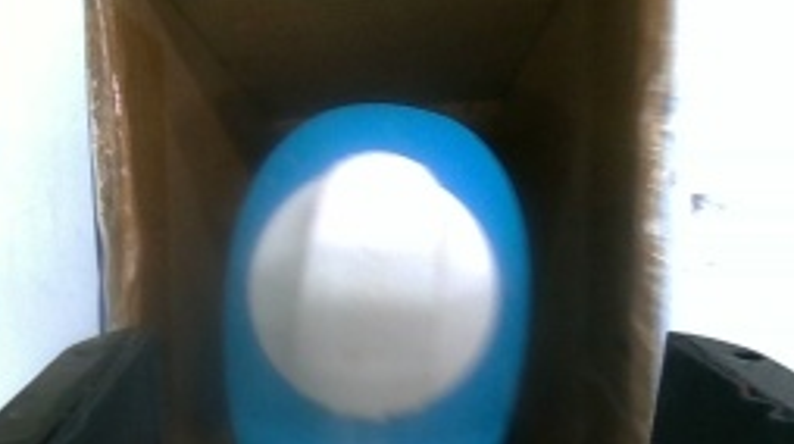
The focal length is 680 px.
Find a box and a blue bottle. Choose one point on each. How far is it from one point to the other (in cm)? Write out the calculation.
Box: at (248, 35), depth ≈ 17.6 cm
Blue bottle: at (354, 429), depth ≈ 9.7 cm
Difference across the image ≈ 9.4 cm
Depth difference = 17.6 - 9.7 = 7.9 cm
Distance = √(difference across the image² + depth difference²) = √(9.4² + 7.9²) = 12.3 cm
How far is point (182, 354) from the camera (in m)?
0.15
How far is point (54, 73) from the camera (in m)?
0.29
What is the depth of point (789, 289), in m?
0.27
